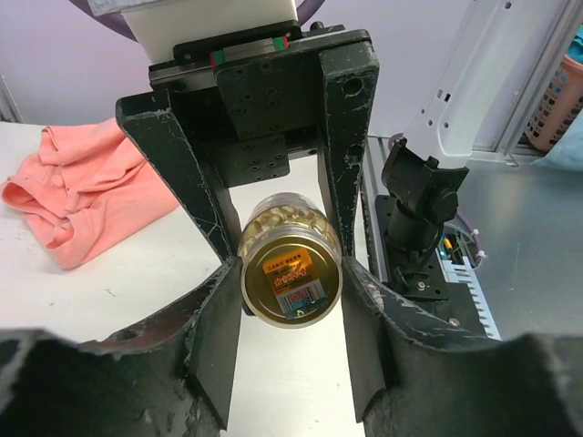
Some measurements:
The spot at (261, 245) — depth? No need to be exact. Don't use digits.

Thirteen centimetres.

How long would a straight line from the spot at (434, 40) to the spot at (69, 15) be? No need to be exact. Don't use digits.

Sixty-three centimetres.

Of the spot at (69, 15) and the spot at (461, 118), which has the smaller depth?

The spot at (461, 118).

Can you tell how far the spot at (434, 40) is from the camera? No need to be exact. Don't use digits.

Sixty-one centimetres.

